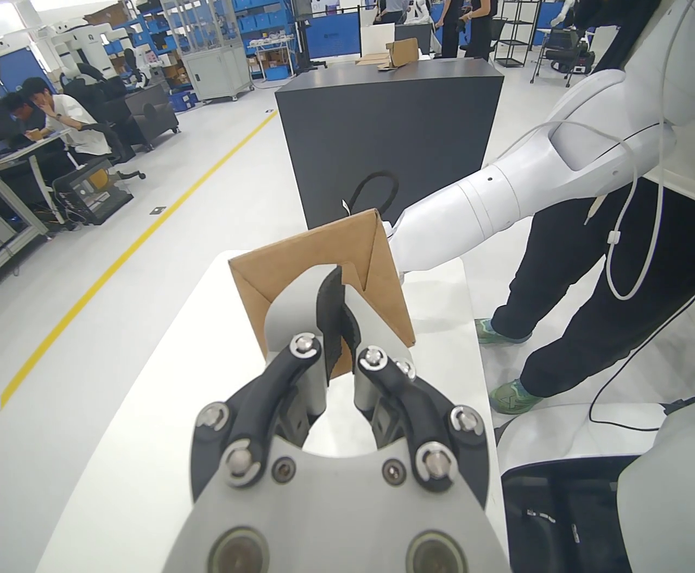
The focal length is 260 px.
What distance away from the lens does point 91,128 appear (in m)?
2.16

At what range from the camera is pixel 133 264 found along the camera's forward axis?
5.820ft

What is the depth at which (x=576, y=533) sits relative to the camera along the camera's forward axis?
517 mm

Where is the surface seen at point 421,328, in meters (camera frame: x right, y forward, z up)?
(0.147, 0.459, -0.068)

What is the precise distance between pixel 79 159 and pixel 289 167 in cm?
188.4

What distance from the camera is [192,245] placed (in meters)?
1.84

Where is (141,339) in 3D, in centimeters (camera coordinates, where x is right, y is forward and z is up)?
(-104.3, 133.9, -26.9)

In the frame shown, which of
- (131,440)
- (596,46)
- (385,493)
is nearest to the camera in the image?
(385,493)

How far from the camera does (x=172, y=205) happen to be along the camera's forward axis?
2.27 meters

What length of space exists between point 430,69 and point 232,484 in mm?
1163

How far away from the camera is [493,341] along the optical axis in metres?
1.11

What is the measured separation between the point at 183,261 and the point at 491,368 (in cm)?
188.4

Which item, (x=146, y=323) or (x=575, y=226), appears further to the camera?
(x=146, y=323)

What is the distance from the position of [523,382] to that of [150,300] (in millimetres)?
1916

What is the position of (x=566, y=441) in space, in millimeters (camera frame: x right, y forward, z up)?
(549, 581, -366)

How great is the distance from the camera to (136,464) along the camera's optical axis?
0.37 m

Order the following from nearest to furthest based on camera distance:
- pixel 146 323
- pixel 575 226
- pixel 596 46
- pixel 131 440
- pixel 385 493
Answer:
pixel 385 493
pixel 131 440
pixel 575 226
pixel 146 323
pixel 596 46

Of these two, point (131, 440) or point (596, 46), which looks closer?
point (131, 440)

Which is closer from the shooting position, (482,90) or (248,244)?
(482,90)

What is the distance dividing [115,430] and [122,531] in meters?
0.15

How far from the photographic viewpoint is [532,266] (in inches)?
28.37

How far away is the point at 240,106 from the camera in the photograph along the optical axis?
4355 mm

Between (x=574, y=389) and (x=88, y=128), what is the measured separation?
3850 millimetres
